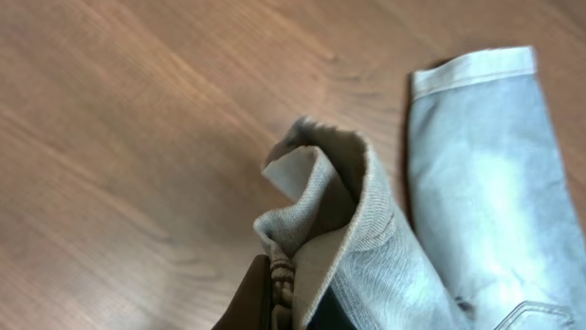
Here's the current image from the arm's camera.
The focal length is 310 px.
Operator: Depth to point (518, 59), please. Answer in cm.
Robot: 37.7 centimeters
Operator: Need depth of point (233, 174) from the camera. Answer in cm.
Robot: 35.3 centimeters
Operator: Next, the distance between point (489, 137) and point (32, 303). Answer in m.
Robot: 0.553 meters
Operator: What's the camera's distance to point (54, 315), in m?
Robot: 0.331 meters
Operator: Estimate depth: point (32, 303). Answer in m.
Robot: 0.329 meters
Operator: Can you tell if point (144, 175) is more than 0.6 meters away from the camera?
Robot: No
